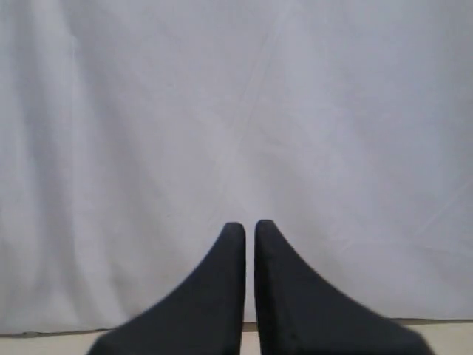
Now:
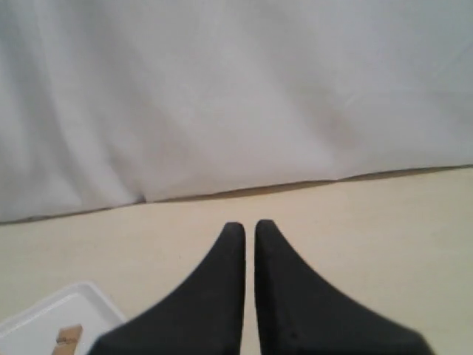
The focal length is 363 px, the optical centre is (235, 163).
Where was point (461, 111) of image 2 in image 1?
[443, 269]
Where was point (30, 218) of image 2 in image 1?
[25, 333]
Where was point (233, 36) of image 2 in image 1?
[241, 185]
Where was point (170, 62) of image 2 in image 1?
[184, 201]
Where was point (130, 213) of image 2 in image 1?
hidden
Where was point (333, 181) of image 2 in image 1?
hidden
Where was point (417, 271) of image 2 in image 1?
out of view
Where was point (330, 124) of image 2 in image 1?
[325, 269]
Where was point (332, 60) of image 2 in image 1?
[326, 213]
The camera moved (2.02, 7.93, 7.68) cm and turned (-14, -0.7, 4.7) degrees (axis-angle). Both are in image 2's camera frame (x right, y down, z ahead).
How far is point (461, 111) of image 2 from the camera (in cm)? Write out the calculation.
Match in image 1: (443, 269)
Lens distortion: small
Without the rotation = (443, 269) rotated by (14, 0.7, -4.7) degrees = (446, 161)
Shift in y = 161 - 111 = 50 px
Pixels from centre = 161 - 163 = -2 px
Depth = (focal length · move down - pixels from centre · move ahead) / shift = (363 · 7.93 - (-2) · 7.68) / 50 = (2878.59 - (-15.36)) / 50 = 2893.95 / 50 = 57.9 cm
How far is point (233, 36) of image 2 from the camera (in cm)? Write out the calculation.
Match in image 1: (241, 185)
Lens distortion: small
Without the rotation = (241, 185) rotated by (14, 0.7, -4.7) degrees = (244, 95)
Shift in y = 95 - 36 = 59 px
Pixels from centre = 95 - 163 = -68 px
Depth = (focal length · move down - pixels from centre · move ahead) / shift = (363 · 7.93 - (-68) · 7.68) / 59 = (2878.59 - (-522.24)) / 59 = 3400.83 / 59 = 57.6 cm
